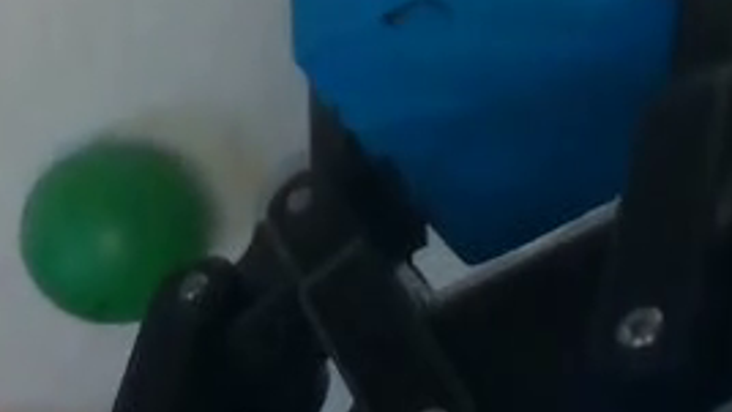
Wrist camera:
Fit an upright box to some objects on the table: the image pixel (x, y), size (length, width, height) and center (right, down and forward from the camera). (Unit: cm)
1. green ball: [113, 219]; [3.8, 3.3, 4.1]; [-5.9, -0.1, 38.8] cm

